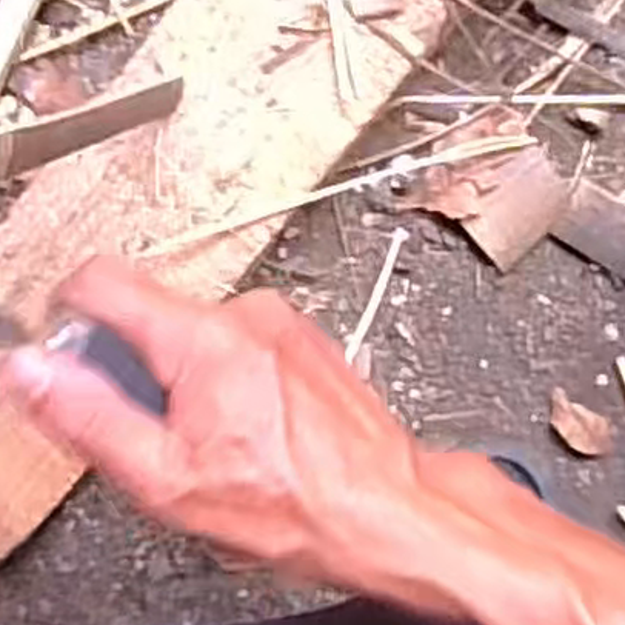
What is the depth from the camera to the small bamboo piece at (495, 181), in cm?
60.0
